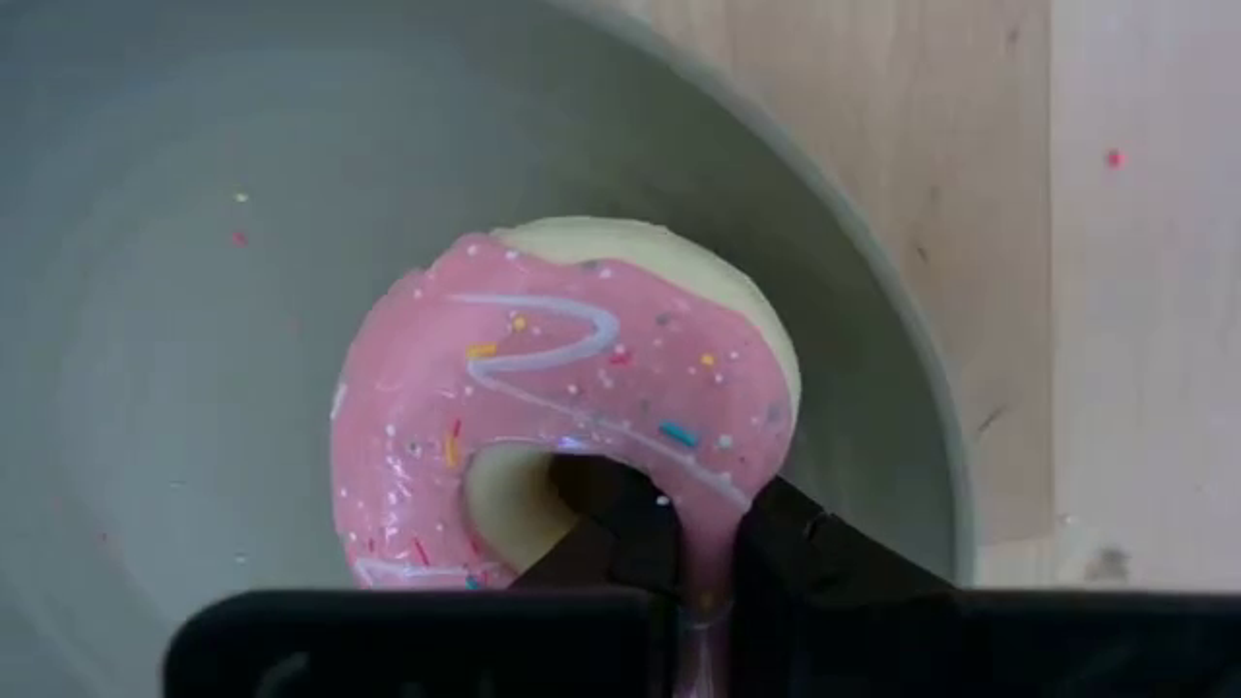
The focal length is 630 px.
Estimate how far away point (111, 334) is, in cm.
11.0
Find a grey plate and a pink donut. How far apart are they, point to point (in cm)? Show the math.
Grey plate: at (412, 123), depth: about 9.5 cm
Pink donut: at (563, 357), depth: about 7.7 cm
Offset in the image plane: about 4.4 cm
Depth offset = 9.5 - 7.7 = 1.8 cm
Straight-line distance = sqrt(offset in the image plane^2 + depth offset^2) = sqrt(4.4^2 + 1.8^2) = 4.8 cm
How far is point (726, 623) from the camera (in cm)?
7.8
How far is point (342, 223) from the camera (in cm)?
10.1
